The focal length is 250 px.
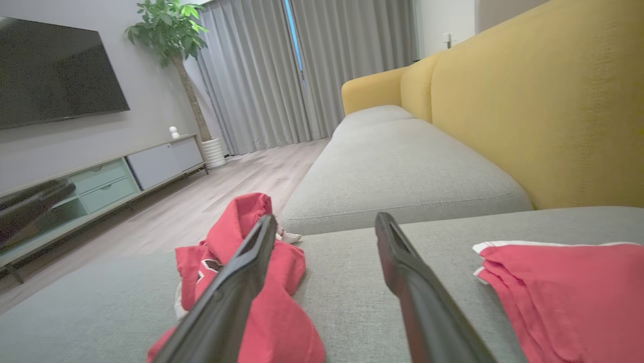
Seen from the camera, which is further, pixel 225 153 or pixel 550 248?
pixel 225 153

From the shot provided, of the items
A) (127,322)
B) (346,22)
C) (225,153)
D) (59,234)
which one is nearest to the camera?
(127,322)

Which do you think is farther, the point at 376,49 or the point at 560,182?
the point at 376,49

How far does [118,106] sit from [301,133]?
2.10 m

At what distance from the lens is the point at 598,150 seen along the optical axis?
1.248 feet

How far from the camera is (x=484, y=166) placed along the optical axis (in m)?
0.58

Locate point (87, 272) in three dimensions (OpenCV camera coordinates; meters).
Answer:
(-0.458, 0.138, 0.471)

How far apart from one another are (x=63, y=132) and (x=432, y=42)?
124.98 inches

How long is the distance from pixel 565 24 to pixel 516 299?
0.51 meters

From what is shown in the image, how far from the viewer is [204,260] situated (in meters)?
0.25

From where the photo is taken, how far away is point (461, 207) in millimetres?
488

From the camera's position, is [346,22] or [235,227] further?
[346,22]

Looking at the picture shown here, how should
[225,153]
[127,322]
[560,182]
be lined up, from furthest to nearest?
[225,153] > [560,182] > [127,322]

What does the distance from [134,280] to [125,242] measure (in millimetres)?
1515

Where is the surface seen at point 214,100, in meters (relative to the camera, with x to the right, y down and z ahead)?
(-1.569, -1.493, 3.623)

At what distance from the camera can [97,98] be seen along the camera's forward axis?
205.3 centimetres

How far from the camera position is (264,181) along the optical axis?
2158 millimetres

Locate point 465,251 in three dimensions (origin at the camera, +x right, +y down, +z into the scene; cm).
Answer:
(17.2, 5.9, 29.5)

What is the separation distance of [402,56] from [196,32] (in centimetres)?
243.1

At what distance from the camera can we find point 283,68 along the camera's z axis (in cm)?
333.0

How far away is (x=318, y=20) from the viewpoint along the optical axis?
9.950 ft

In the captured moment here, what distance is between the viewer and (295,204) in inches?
24.42

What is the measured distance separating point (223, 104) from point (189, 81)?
0.69 meters
